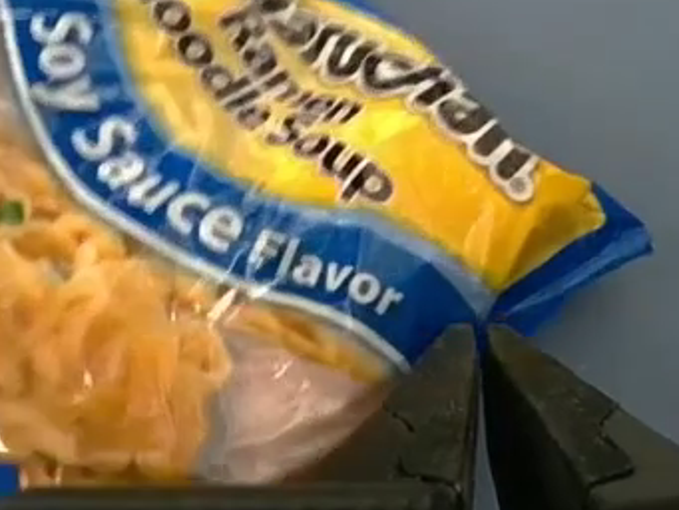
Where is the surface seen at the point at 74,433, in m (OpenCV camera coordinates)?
(-0.036, 0.024, 0.093)

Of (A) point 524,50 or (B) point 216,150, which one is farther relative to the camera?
(A) point 524,50

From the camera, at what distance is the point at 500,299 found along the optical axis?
0.357ft

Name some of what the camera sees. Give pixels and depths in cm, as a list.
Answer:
- blue-yellow Soy Sauce noodle packet (216, 214): 10.3 cm

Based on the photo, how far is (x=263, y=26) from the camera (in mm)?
119

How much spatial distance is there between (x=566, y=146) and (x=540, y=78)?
0.02 metres

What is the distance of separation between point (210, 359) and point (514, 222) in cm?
5.3

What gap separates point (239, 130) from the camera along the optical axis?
0.357ft

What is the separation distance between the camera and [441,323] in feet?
0.34

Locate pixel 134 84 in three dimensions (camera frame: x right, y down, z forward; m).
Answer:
(-0.033, -0.028, 0.109)

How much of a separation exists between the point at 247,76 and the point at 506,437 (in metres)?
0.07

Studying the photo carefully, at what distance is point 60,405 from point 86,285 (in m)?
0.02

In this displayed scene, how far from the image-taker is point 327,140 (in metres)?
0.11

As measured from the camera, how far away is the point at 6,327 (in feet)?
0.31

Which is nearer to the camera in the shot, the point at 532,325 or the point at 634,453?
the point at 634,453

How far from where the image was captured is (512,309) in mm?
110

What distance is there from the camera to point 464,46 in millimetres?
149

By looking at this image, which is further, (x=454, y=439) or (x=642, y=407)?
(x=642, y=407)
